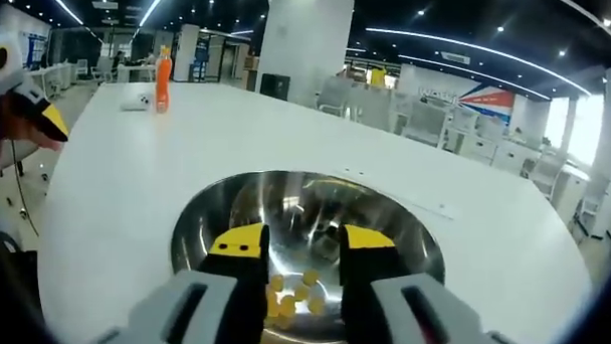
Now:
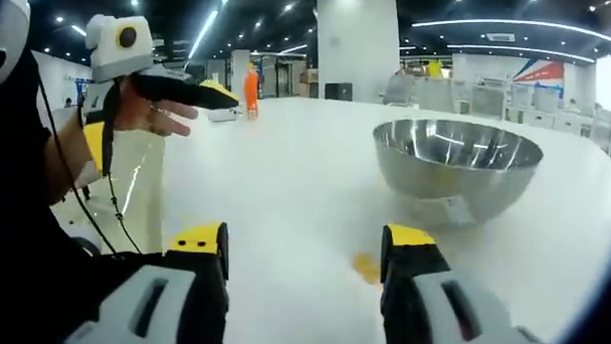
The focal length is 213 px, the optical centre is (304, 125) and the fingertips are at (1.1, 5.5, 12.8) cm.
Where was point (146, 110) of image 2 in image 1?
[24, 124]
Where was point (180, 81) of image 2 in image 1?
[34, 106]
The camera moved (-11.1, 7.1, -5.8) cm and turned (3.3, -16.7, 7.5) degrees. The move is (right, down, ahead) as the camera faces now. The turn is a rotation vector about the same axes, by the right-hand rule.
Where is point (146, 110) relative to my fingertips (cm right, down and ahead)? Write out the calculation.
Match in image 1: (24, 124)
Lens distortion: too large to triangulate
Depth by eye ≈ 21.8 cm
Right of the camera ≈ -20.5 cm
Down from the camera ≈ -1.9 cm
From the fingertips = (right, down, depth) - fingertips = (-20.5, -1.9, 21.8) - (1.1, 5.5, 12.8) = (-21.6, -7.4, 9.0) cm
Between the fingers? no
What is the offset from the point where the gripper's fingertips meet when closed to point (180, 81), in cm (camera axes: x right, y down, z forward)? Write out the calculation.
Match in image 1: (34, 106)
Lens distortion: too large to triangulate
Depth by eye ≈ 20.1 cm
Right of the camera ≈ -13.7 cm
Down from the camera ≈ -4.7 cm
From the fingertips = (right, down, depth) - fingertips = (-13.7, -4.7, 20.1) - (1.1, 5.5, 12.8) = (-14.8, -10.2, 7.3) cm
Between the fingers? no
